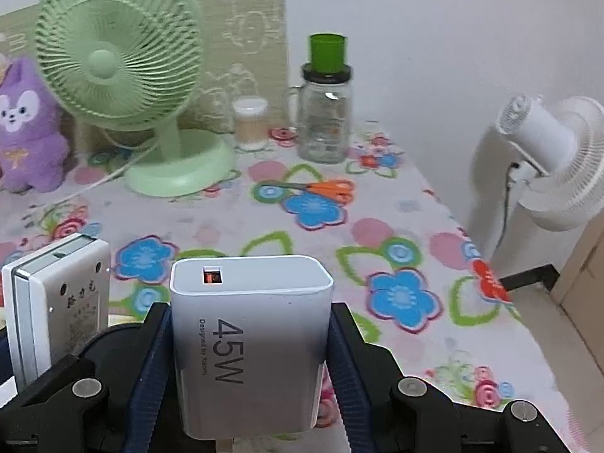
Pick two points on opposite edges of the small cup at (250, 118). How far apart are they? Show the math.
Real size ≈ 8.7 cm
Endpoints: (249, 96), (253, 150)
Apparent size = √((253 − 249)² + (150 − 96)²) = 54 px
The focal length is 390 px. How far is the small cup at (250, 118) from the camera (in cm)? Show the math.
Distance = focal length × real size ÷ apparent size = 390 × 8.7 ÷ 54 = 62.8 cm
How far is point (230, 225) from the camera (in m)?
0.48
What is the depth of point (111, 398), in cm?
7.4
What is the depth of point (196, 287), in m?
0.10
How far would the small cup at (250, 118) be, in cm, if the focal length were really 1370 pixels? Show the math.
Distance = focal length × real size ÷ apparent size = 1370 × 8.7 ÷ 54 = 220.7 cm
